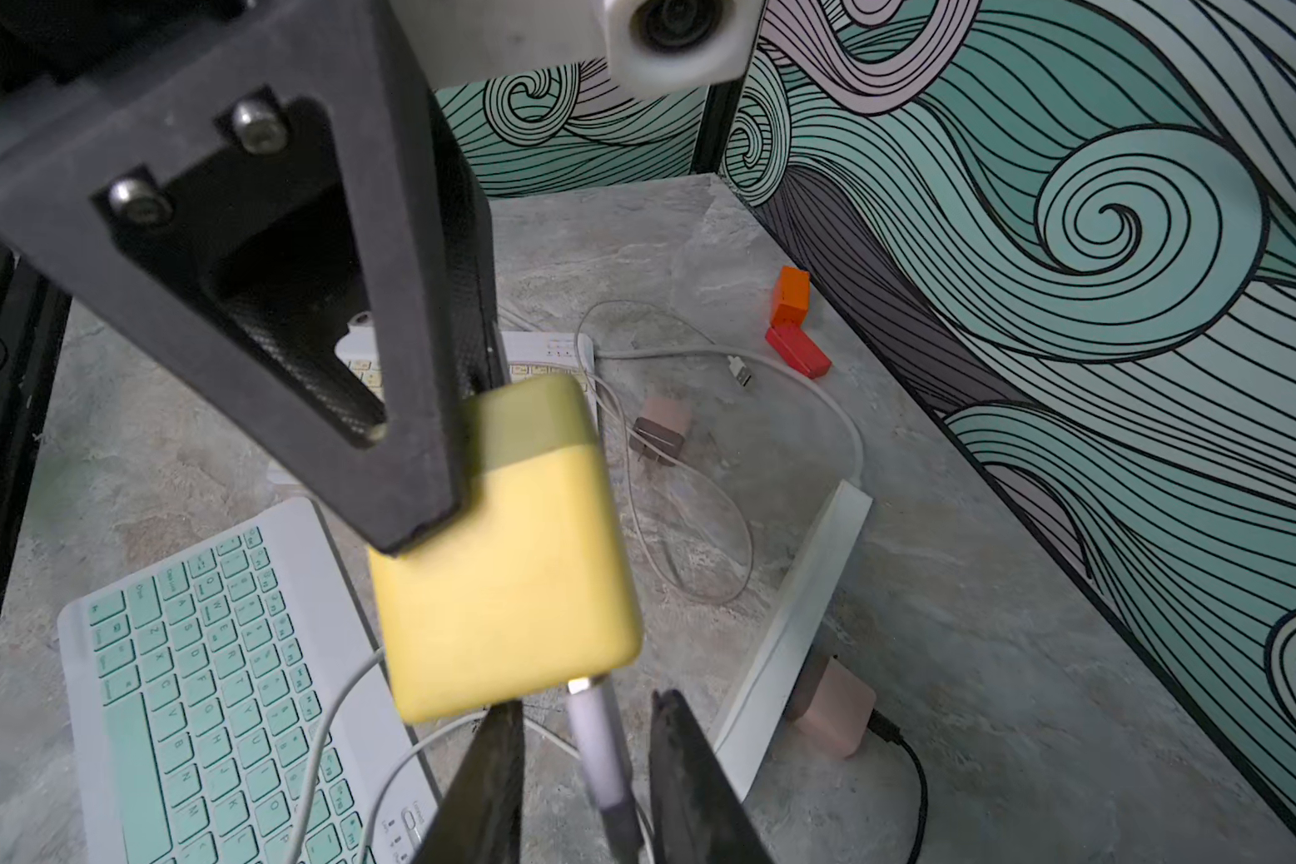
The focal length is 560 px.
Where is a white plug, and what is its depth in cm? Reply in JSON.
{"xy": [597, 741], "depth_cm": 9.2}
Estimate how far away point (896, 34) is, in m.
0.52
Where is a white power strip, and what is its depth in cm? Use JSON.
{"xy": [788, 610], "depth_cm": 38.9}
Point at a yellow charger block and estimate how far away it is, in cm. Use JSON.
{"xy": [506, 549], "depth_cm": 9.2}
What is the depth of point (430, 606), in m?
0.09
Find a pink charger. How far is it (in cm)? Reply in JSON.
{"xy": [832, 704], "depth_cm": 34.6}
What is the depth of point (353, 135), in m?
0.09
